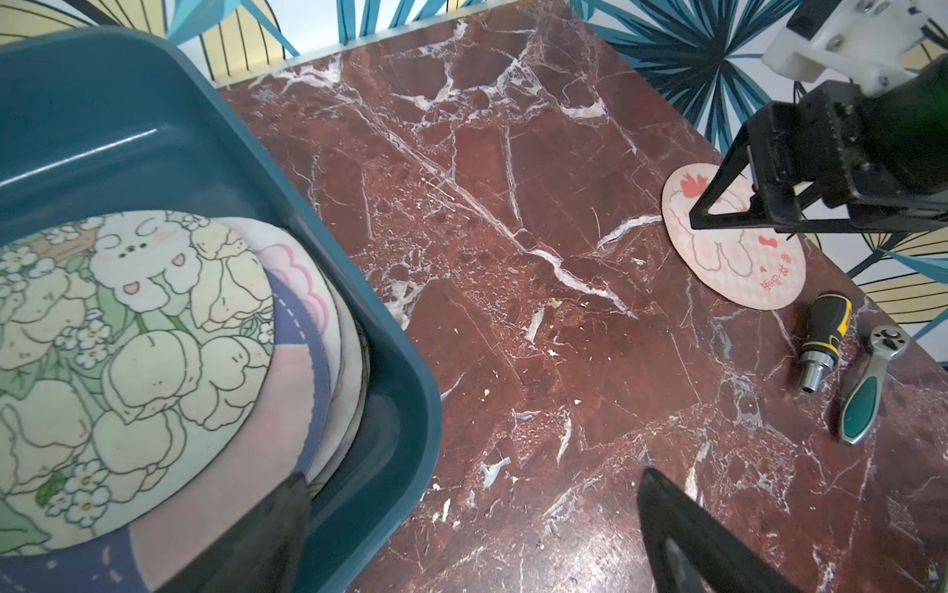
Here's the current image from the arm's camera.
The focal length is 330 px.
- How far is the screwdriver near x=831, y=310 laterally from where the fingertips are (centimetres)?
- 35.7 centimetres to the right, roughly.
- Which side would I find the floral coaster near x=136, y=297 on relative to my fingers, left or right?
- Left, judging by the image.
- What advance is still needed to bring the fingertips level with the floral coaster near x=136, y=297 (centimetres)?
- The floral coaster near x=136, y=297 is 11.3 centimetres ahead.
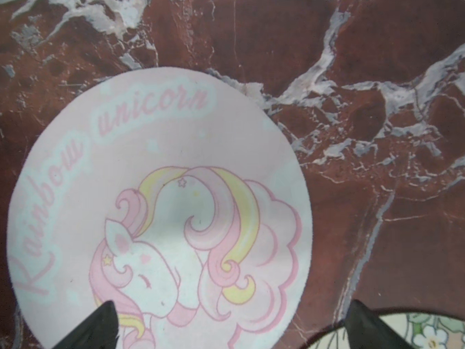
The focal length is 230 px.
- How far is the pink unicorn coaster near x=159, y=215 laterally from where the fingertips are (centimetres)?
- 4.3 centimetres to the left, roughly.
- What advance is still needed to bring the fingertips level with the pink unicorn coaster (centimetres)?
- The pink unicorn coaster is 5.1 centimetres ahead.
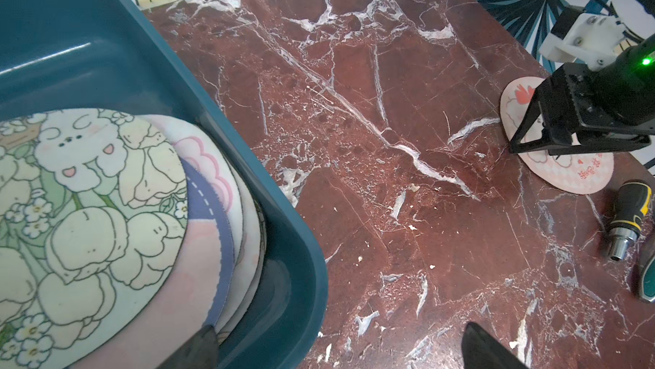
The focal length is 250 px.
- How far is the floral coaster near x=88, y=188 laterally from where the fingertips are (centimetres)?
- 18.1 centimetres to the left, roughly.
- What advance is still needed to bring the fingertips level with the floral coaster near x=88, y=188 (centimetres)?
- The floral coaster near x=88, y=188 is 9.8 centimetres ahead.
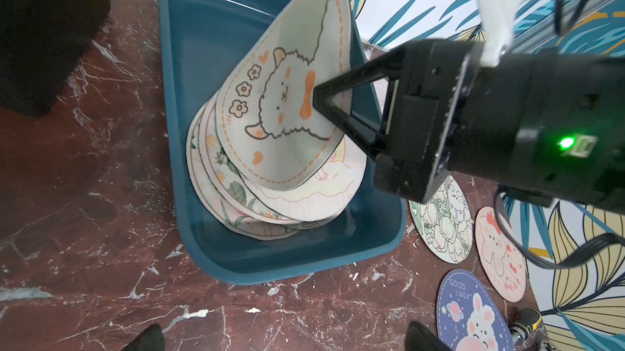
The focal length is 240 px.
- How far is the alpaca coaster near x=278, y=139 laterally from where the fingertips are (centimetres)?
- 0.5 centimetres to the left, roughly.
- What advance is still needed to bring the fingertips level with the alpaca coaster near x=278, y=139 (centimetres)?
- The alpaca coaster near x=278, y=139 is 17.7 centimetres ahead.
